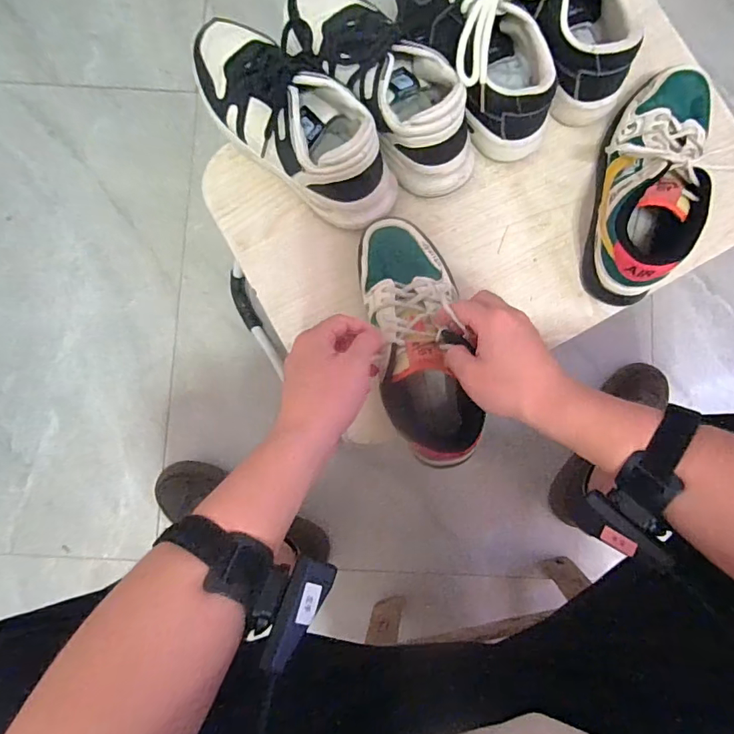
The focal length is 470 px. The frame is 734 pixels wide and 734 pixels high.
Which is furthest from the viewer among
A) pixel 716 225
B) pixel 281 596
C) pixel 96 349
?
pixel 96 349

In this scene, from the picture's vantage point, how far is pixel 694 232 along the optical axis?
1.498 ft

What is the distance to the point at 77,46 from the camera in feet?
3.039

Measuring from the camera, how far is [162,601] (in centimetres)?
26.9

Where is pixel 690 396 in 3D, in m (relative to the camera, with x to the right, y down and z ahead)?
(0.556, 0.051, 0.761)

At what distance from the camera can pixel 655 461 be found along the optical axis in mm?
294

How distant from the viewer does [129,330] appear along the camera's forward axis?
0.847 m

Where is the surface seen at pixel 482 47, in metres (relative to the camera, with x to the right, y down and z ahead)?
(0.116, -0.317, 0.465)

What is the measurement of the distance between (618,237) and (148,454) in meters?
0.775

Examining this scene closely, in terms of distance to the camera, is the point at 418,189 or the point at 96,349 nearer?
the point at 418,189

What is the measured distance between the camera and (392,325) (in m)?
0.462

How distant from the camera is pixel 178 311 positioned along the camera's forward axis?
0.845m

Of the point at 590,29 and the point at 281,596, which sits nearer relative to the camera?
the point at 281,596

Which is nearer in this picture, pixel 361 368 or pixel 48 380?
pixel 361 368

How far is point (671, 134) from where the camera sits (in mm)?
480

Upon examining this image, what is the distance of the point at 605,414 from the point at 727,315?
667mm

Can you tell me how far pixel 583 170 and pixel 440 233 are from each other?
0.186 m

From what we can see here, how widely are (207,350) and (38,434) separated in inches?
12.32

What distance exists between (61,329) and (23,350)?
0.072 metres

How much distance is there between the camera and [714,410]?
74.6 centimetres

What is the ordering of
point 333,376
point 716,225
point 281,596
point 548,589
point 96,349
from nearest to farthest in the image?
point 281,596 < point 333,376 < point 716,225 < point 548,589 < point 96,349

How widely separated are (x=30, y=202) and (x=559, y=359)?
967 millimetres

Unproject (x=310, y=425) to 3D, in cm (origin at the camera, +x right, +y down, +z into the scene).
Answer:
(-4.0, 4.4, 35.5)
